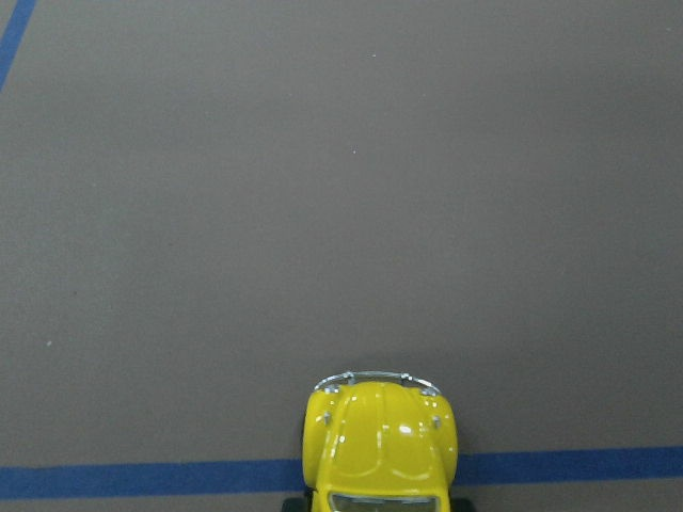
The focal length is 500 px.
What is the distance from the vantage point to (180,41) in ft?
0.834

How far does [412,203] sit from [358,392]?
0.320 feet

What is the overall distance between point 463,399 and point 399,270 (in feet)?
0.181

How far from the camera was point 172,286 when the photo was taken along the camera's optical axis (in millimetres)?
193

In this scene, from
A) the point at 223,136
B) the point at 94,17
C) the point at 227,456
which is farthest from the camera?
the point at 94,17

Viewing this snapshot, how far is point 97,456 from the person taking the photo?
0.165 meters

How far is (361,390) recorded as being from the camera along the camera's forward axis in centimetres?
14.8

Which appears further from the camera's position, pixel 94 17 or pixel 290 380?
pixel 94 17

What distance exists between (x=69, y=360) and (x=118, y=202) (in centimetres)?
6.8

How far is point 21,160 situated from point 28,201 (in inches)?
0.89

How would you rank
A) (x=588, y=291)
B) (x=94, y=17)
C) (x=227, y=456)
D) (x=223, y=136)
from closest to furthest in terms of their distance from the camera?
(x=227, y=456), (x=588, y=291), (x=223, y=136), (x=94, y=17)

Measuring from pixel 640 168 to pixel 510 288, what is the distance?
96 millimetres

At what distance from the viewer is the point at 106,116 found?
230 mm

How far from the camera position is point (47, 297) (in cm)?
18.9

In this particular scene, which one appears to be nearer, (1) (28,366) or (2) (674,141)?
(1) (28,366)

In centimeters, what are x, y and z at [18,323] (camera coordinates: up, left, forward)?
(-2.4, 12.0, 18.4)

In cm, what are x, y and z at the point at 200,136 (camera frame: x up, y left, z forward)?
(5.6, 6.5, 22.7)

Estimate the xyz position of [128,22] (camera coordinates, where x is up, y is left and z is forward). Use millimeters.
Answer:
(123, 111, 259)

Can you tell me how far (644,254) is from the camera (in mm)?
211

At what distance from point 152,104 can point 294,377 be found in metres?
0.148

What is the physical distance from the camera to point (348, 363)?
0.183 meters

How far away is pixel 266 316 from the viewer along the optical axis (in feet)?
0.623

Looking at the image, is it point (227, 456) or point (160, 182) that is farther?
point (160, 182)
